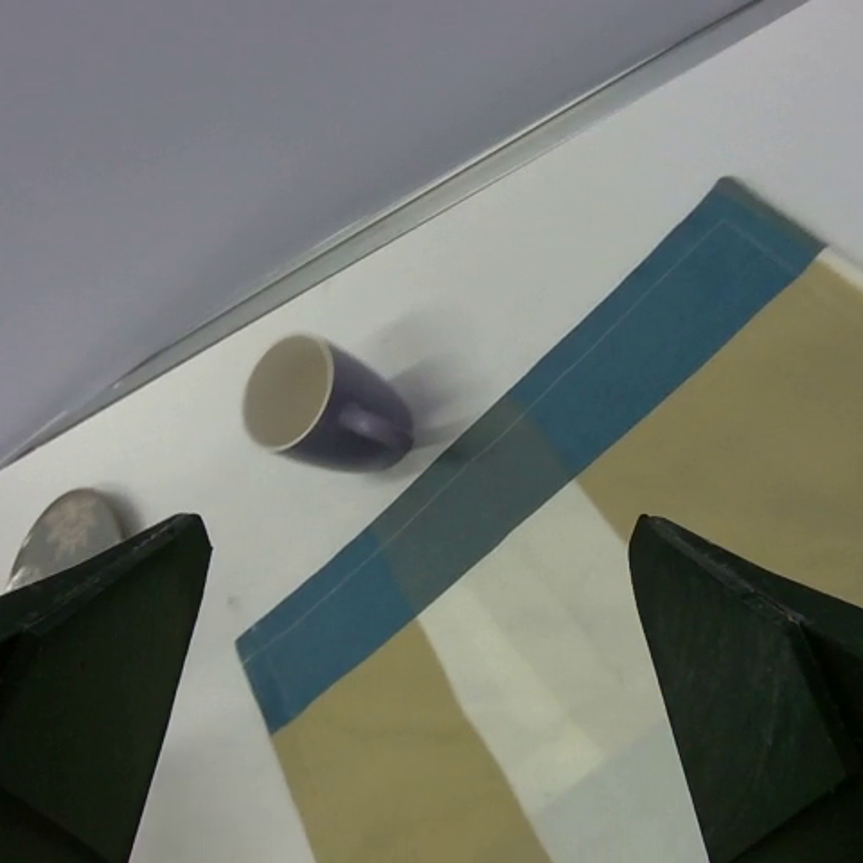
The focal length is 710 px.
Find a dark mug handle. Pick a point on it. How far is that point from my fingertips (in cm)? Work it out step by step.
Where the fingertips would meet: at (414, 528), depth ≈ 14.9 cm
Dark mug handle: at (355, 418), depth ≈ 43.1 cm
Ahead = object depth - fingertip depth = 43.1 - 14.9 = 28.2 cm
Right of the fingertips ≈ -3.6 cm
Down from the fingertips ≈ -2.7 cm
Straight-line distance = sqrt(ahead^2 + right^2 + down^2) = sqrt(28.2^2 + (-3.6)^2 + (-2.7)^2) = 28.6 cm
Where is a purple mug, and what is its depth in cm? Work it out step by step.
Pixel: (319, 409)
Edges: (249, 381), (411, 428)
Size in the image = sqrt((411 - 249)^2 + (428 - 381)^2) = 169 px
Actual size ≈ 11.4 cm
Distance = focal length * actual size / size in the image = 710 * 11.4 / 169 = 47.9 cm
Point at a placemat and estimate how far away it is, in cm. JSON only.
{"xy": [453, 682], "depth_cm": 43.1}
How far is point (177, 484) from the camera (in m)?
0.660
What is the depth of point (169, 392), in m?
0.714
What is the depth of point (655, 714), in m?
0.356
